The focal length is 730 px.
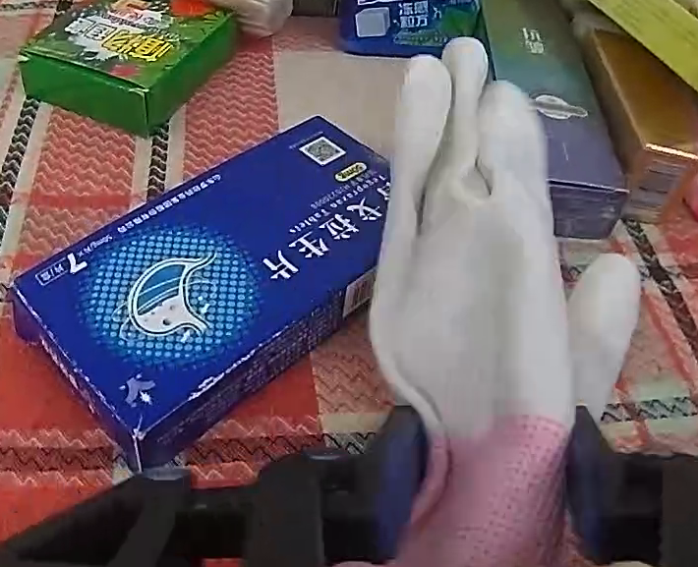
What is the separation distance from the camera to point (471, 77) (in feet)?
0.536

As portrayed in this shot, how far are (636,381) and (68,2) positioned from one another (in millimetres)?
266

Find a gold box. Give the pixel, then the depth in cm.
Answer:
(643, 123), 21.7 cm

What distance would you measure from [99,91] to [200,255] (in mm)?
88

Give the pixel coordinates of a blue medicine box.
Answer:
(202, 290)

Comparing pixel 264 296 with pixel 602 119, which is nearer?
pixel 264 296

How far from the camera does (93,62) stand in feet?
0.737

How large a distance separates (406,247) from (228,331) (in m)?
0.044

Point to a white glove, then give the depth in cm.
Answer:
[476,251], 14.2 cm

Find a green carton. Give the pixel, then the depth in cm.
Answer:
[127,53], 23.0 cm

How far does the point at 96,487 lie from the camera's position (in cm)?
15.0

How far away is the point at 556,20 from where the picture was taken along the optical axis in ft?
0.899

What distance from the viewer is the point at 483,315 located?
0.448 ft

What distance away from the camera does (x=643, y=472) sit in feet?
0.308

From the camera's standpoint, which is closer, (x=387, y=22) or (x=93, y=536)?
(x=93, y=536)

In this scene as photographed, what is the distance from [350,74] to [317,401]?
0.473ft

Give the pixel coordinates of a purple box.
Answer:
[555, 112]

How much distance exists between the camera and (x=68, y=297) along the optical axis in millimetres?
162

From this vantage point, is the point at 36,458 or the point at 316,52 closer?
the point at 36,458

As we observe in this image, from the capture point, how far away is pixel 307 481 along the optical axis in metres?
0.094

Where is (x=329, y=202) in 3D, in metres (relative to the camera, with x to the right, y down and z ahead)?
(-0.005, -0.021, 0.194)

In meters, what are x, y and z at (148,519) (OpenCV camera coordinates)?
(-0.026, 0.030, 0.087)
